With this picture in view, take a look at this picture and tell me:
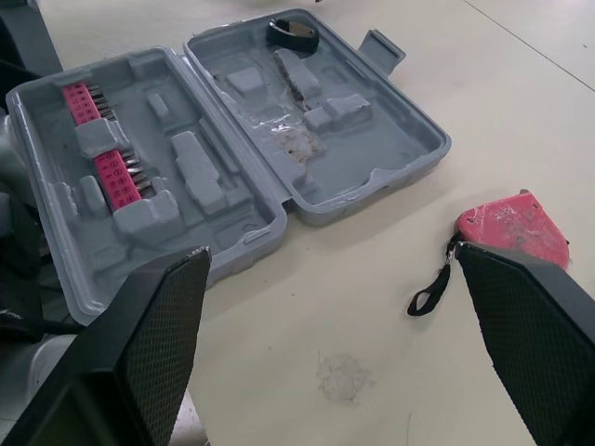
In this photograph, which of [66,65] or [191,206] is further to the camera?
[66,65]

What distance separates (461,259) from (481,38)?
0.34 m

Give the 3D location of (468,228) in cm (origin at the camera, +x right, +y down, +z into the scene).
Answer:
(10.0, 0.2, 21.8)

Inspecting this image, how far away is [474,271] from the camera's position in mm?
93

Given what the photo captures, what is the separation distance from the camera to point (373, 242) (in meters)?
0.23

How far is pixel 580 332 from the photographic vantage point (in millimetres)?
61

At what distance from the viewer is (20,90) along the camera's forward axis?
0.837ft

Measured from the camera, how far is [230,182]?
0.23 metres

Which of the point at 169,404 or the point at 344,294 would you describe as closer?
the point at 169,404

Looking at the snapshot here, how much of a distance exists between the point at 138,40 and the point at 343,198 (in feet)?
0.82

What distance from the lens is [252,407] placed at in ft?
0.59

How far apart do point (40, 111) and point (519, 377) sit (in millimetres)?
318

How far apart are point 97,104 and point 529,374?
29.1 cm

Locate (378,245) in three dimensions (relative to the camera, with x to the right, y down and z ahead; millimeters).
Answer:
(48, 13, 224)

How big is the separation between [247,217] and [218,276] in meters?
0.04

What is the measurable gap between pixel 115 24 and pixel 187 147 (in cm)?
19.5

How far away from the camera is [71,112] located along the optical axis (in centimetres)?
25.2

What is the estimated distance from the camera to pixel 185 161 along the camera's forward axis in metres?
0.23

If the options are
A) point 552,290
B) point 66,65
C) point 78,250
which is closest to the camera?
point 552,290

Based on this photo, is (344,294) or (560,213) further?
(560,213)

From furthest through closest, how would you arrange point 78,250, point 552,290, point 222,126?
point 222,126
point 78,250
point 552,290

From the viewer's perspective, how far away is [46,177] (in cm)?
22.2

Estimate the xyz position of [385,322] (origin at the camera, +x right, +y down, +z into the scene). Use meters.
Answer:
(0.047, 0.054, 0.202)
